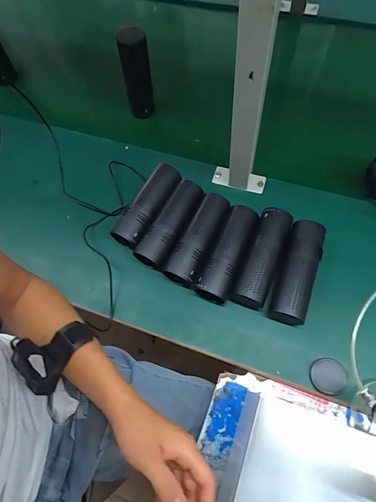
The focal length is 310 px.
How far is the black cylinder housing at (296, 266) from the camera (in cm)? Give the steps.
Opposite edges: (311, 221), (284, 324)
True size ≈ 17.2 cm
Size in pixels = sqrt((311 - 284)^2 + (324 - 221)^2) = 106 px
Depth = focal length * true size / size in pixels = 310 * 17.2 / 106 = 50.3 cm
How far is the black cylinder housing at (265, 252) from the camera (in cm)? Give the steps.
Opposite edges: (280, 209), (245, 306)
True size ≈ 17.2 cm
Size in pixels = sqrt((280 - 245)^2 + (306 - 209)^2) = 103 px
Depth = focal length * true size / size in pixels = 310 * 17.2 / 103 = 51.8 cm
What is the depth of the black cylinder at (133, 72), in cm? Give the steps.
Opposite edges: (129, 26), (145, 118)
True size ≈ 18.6 cm
Size in pixels = sqrt((145 - 129)^2 + (118 - 26)^2) = 93 px
Depth = focal length * true size / size in pixels = 310 * 18.6 / 93 = 62.0 cm
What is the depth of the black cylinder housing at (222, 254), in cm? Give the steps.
Opposite edges: (251, 208), (207, 299)
True size ≈ 17.0 cm
Size in pixels = sqrt((251 - 207)^2 + (299 - 208)^2) = 101 px
Depth = focal length * true size / size in pixels = 310 * 17.0 / 101 = 52.2 cm
